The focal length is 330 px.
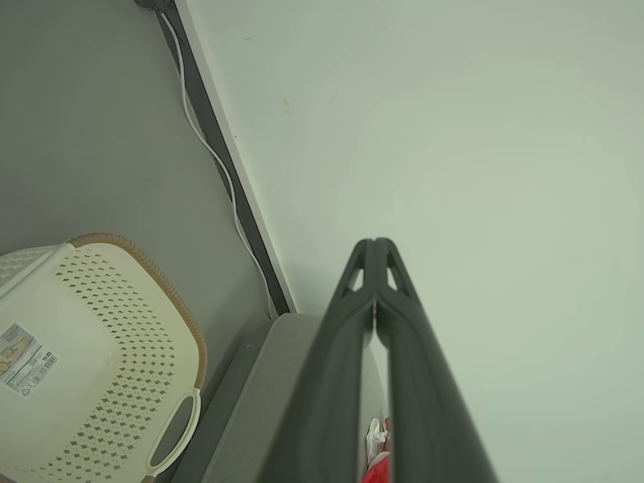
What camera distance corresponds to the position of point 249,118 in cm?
60.1

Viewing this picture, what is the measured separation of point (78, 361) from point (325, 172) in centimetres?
46.0

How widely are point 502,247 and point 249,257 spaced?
0.550 m

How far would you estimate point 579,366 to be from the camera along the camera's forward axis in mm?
767

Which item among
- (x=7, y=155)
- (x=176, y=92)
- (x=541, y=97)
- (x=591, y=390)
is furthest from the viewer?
(x=591, y=390)

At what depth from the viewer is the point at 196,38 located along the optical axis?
0.529 meters

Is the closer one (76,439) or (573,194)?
(76,439)

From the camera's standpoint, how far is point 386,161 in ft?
1.900

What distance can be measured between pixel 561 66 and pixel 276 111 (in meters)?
0.445

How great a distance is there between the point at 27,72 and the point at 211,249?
37.0 centimetres

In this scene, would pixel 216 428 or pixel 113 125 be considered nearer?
pixel 113 125

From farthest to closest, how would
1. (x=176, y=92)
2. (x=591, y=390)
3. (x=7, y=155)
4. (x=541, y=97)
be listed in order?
(x=591, y=390), (x=176, y=92), (x=541, y=97), (x=7, y=155)

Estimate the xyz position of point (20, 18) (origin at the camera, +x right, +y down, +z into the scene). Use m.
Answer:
(-0.326, -0.241, 0.361)

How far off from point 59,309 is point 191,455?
328 millimetres

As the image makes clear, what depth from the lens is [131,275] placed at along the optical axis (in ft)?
1.238

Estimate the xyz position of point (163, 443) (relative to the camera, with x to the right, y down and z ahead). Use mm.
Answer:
(-247, 315, 541)

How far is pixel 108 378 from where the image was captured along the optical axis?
47.0 cm

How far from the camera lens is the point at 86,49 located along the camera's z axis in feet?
1.414

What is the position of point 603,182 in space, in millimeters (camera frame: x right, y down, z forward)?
(463, -98, 481)

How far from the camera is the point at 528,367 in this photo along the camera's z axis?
82.5 centimetres

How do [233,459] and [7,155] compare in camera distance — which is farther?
[233,459]

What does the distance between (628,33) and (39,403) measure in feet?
2.781

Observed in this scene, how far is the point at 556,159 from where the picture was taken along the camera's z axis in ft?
1.586
